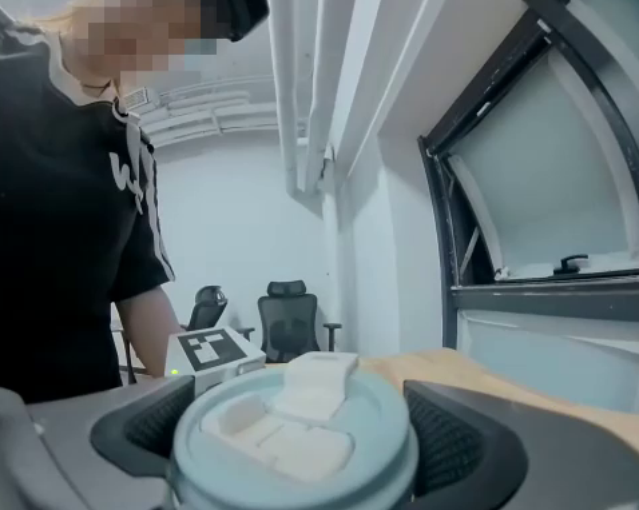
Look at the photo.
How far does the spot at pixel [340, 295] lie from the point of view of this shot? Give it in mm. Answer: It's roughly 1556mm from the lens.
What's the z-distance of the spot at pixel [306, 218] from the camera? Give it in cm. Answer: 214.1cm.
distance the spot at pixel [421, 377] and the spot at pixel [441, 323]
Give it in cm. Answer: About 66.5cm, straight-line.
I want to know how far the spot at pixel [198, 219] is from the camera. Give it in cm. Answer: 198.2cm, roughly.
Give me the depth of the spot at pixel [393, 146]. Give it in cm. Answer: 109.5cm from the camera.
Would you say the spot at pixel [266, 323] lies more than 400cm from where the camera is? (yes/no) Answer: no
